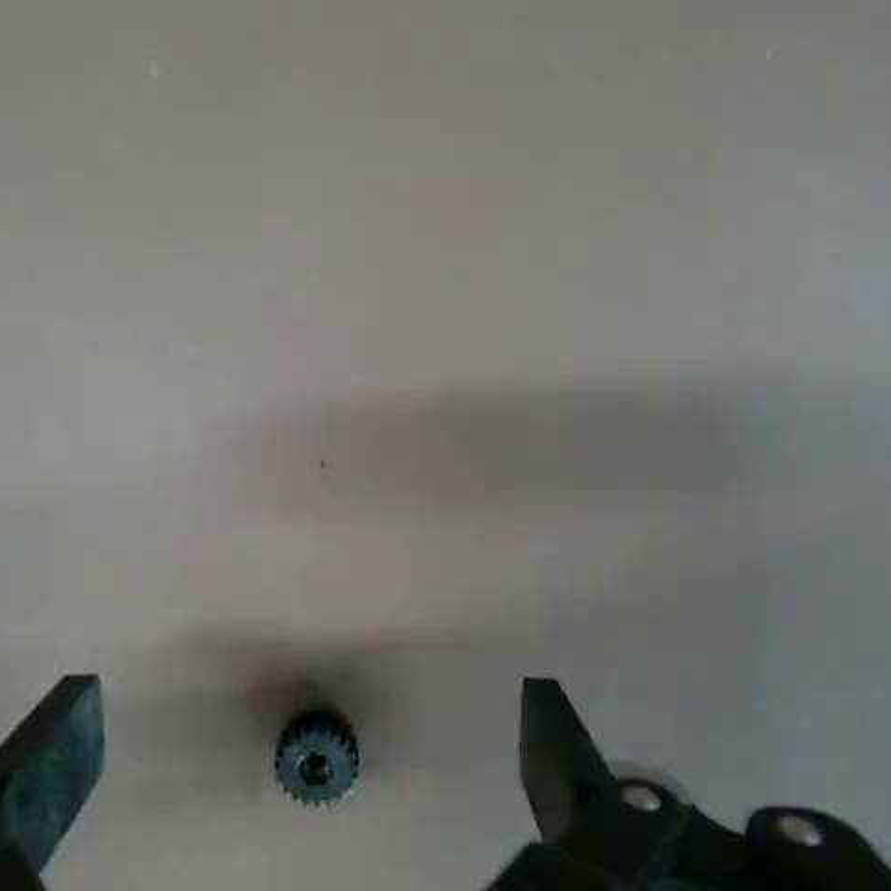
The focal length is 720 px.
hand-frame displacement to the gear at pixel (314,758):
left: 0.2 centimetres; down: 3.2 centimetres; forward: 2.7 centimetres
